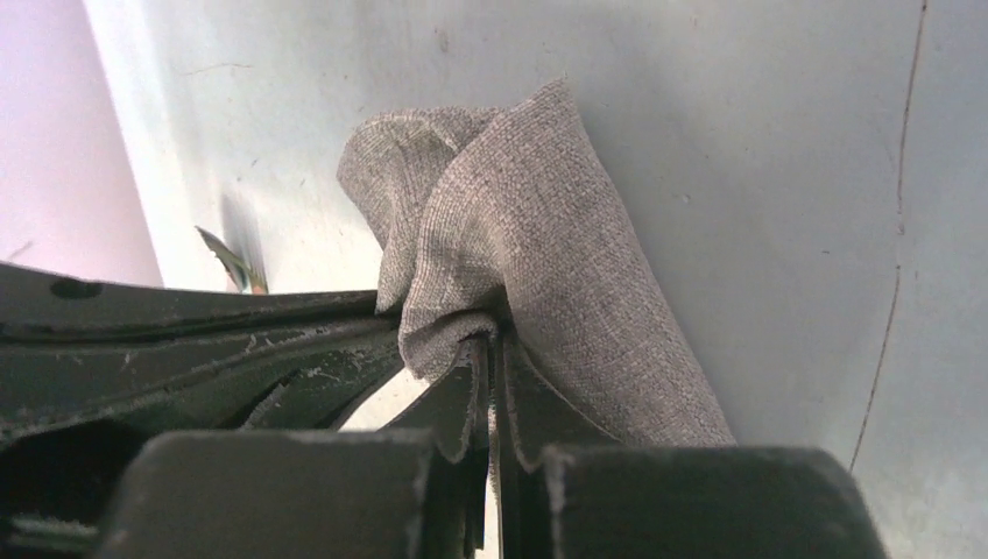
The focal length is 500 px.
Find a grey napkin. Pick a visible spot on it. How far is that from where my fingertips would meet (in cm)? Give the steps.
Where the fingertips would meet: pixel (492, 336), depth ~ 14.9 cm
Grey napkin: pixel (478, 186), depth ~ 10.2 cm
Ahead = object depth - fingertip depth = 10.2 - 14.9 = -4.7 cm
Right of the fingertips ~ -0.2 cm
Down from the fingertips ~ -3.6 cm
Straight-line distance = sqrt(ahead**2 + right**2 + down**2) = sqrt((-4.7)**2 + (-0.2)**2 + (-3.6)**2) = 5.9 cm
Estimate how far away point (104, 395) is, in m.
0.10
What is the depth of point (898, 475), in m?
0.09
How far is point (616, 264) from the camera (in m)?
0.11
